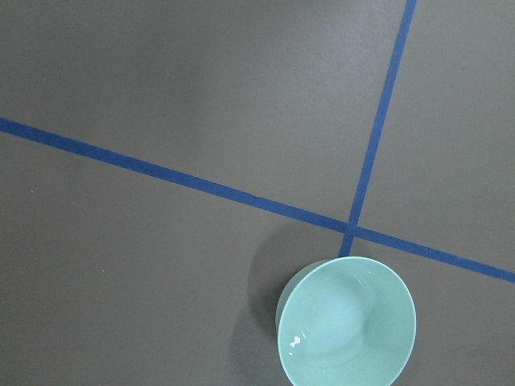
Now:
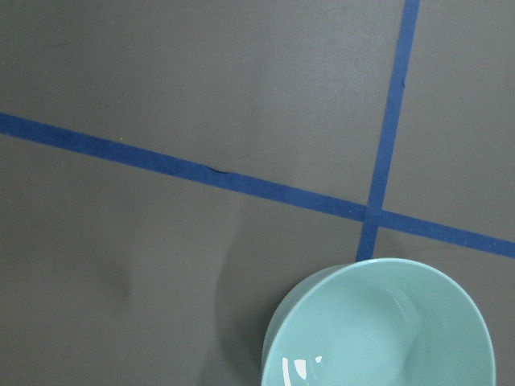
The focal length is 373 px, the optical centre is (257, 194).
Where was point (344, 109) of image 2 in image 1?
[336, 160]
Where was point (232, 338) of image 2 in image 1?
[257, 302]
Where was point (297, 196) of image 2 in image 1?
[303, 215]
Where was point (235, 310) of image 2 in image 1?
[260, 284]
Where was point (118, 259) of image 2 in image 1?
[192, 249]
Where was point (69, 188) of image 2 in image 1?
[165, 204]
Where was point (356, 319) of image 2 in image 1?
[335, 295]
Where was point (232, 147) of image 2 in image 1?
[265, 182]
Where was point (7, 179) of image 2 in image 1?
[128, 197]
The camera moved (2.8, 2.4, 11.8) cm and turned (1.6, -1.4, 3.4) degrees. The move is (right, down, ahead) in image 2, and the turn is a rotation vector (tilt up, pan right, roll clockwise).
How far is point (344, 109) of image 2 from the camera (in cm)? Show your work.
Same point in image 1: (336, 160)
Lens distortion: small
Corrected for the turn = (336, 160) rotated by (-1.6, 1.4, -3.4) degrees = (344, 165)
Disparity in y = 165 − 109 = 56 px
Pixels from centre = 165 − 194 = -29 px
Depth = (focal length × move down − pixels from centre × move ahead) ÷ disparity = (373 × 2.4 − (-29) × 11.8) ÷ 56 = (895.2 − (-342.2)) ÷ 56 = 1237.4 ÷ 56 = 22.1 cm
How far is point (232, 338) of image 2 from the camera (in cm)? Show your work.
Same point in image 1: (257, 302)
Lens distortion: small
Corrected for the turn = (257, 302) rotated by (-1.6, 1.4, -3.4) degrees = (273, 313)
Disparity in x = 273 − 232 = 41 px
Pixels from centre = 273 − 257 = 16 px
Depth = (focal length × move right − pixels from centre × move ahead) ÷ disparity = (373 × 2.8 − 16 × 11.8) ÷ 41 = (1044.4 − 188.8) ÷ 41 = 855.6 ÷ 41 = 20.9 cm
